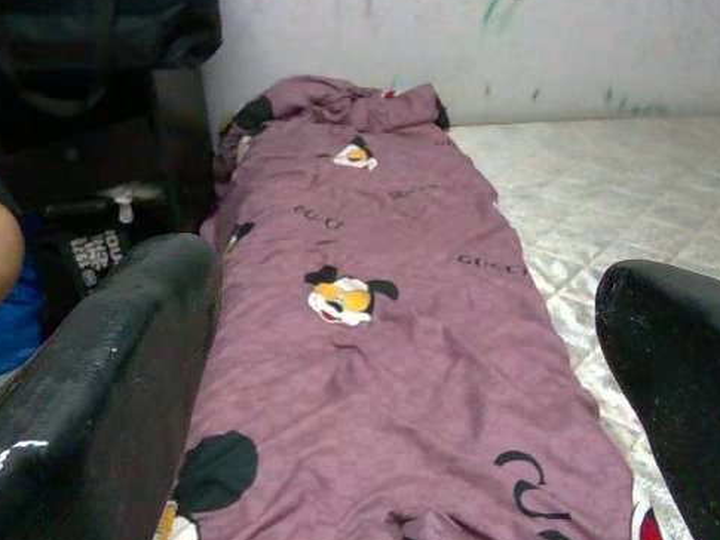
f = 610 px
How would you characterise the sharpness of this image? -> Somewhat soft and grainy.
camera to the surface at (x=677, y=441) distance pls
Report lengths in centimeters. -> 8.1 centimetres
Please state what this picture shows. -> The picture shows a mauve, cartoon-printed fabric spread lengthwise on a pale tiled floor, viewed between two black gripper fingers.
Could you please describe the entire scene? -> A long piece of mauve fabric with cartoon faces and dark lettering lies on a light tiled floor, with its far end bunched up near a marked, pale wall. Dark items, including what appears to be a bag, stand on the left, where part of a person is also visible at the edge. Two black gripper fingers extend into the foreground from either side.
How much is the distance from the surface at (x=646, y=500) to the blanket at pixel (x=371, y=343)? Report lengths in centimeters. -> 32.1 centimetres
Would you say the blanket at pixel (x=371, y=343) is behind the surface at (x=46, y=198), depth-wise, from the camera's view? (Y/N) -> N
